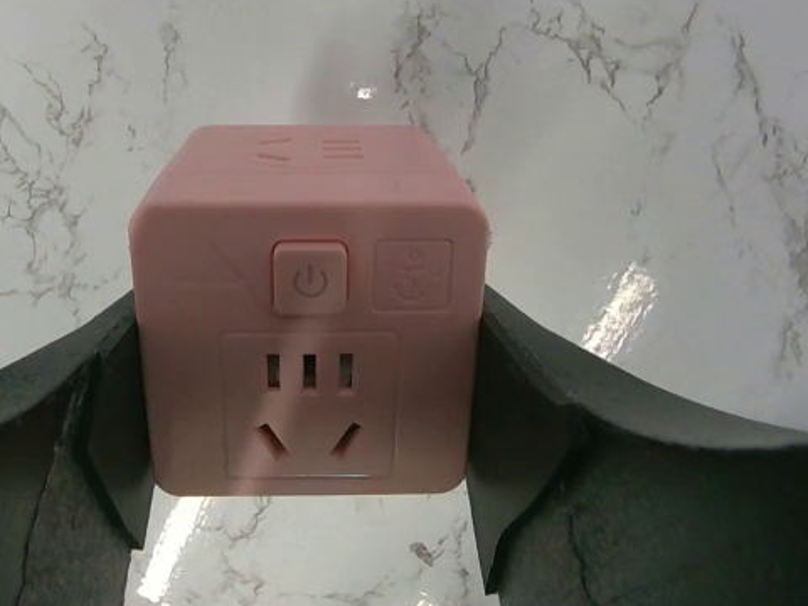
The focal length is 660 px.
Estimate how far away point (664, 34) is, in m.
0.183
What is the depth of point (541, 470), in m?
0.087
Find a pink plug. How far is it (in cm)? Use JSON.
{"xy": [307, 260], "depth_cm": 10.6}
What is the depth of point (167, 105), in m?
0.222
